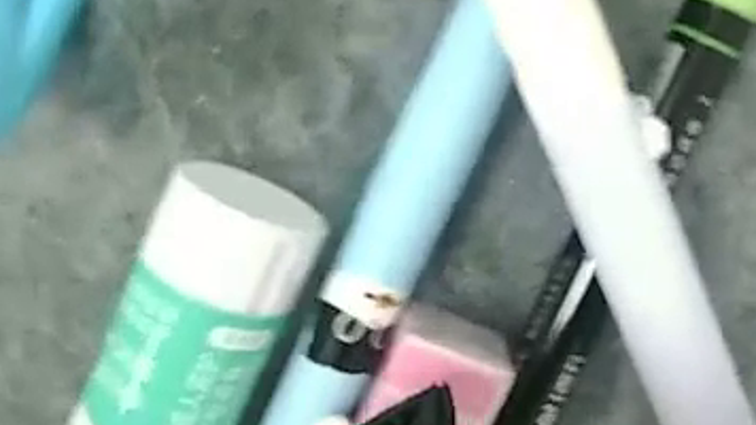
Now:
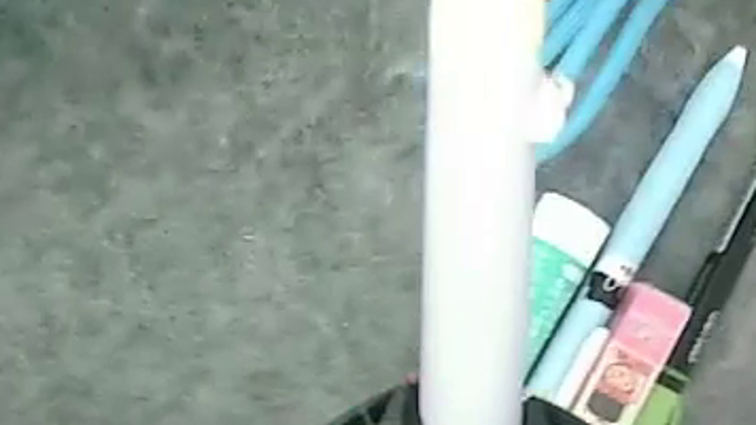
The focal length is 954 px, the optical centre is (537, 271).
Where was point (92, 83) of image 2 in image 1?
out of view
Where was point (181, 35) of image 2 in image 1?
out of view
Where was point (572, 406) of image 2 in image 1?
out of view
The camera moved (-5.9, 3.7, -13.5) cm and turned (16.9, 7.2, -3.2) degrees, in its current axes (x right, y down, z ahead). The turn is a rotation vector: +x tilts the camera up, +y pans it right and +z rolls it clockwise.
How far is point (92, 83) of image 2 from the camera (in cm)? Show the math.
Same point in image 1: out of view, so can't triangulate
Depth ≈ 22.6 cm
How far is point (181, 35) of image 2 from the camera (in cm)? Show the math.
Same point in image 1: out of view, so can't triangulate
Depth ≈ 23.0 cm
